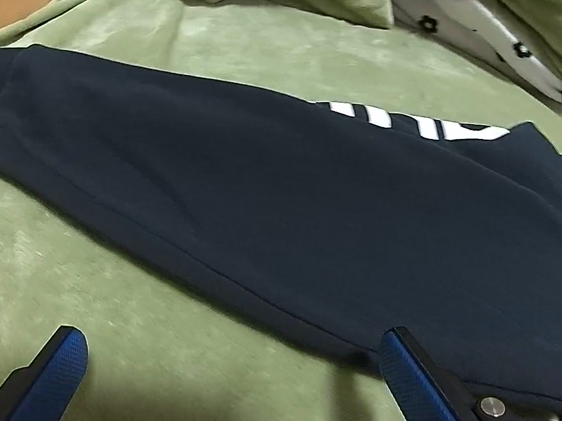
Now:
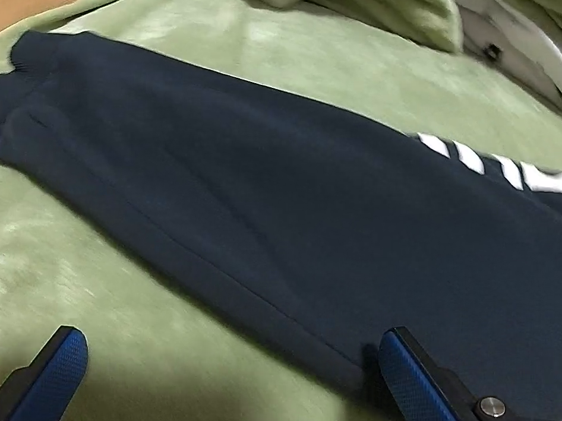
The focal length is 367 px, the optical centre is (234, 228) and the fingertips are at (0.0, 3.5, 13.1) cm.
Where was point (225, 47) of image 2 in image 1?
[158, 45]
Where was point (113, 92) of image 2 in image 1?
[58, 95]
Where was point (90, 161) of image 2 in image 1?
[38, 153]
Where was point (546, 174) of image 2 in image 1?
[470, 128]
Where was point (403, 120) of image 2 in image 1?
[319, 93]
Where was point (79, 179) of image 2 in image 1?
[29, 167]
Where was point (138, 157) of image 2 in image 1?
[76, 145]
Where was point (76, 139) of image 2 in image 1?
[30, 137]
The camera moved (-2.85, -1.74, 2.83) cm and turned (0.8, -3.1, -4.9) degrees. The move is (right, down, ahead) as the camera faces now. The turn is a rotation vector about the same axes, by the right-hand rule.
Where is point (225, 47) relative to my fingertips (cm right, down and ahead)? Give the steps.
In image 1: (158, 45)
Lens distortion: too large to triangulate
Depth by eye ≈ 25.3 cm
Right of the camera ≈ -0.7 cm
Down from the camera ≈ -13.6 cm
From the fingertips = (right, down, depth) - fingertips = (-0.7, -13.6, 25.3) - (0.0, 3.5, 13.1) = (-0.7, -17.1, 12.2) cm
If I closed now, would that point be between the fingertips? no
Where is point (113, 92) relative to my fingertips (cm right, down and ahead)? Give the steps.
In image 1: (58, 95)
Lens distortion: too large to triangulate
Depth by eye ≈ 18.1 cm
Right of the camera ≈ -6.6 cm
Down from the camera ≈ -7.3 cm
From the fingertips = (right, down, depth) - fingertips = (-6.6, -7.3, 18.1) - (0.0, 3.5, 13.1) = (-6.6, -10.8, 5.0) cm
If I closed now, would that point be between the fingertips? no
